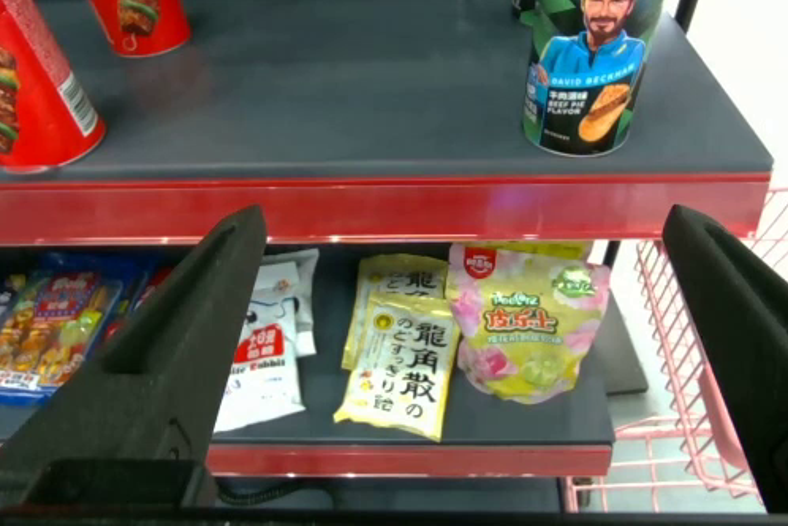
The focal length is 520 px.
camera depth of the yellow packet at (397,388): 67.0 centimetres
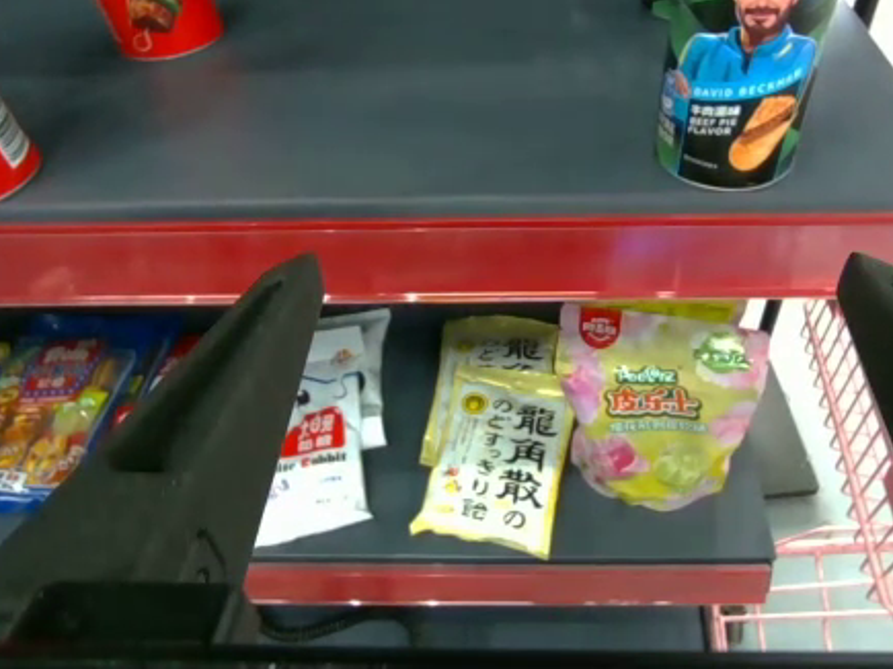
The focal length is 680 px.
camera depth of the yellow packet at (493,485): 67.2 centimetres
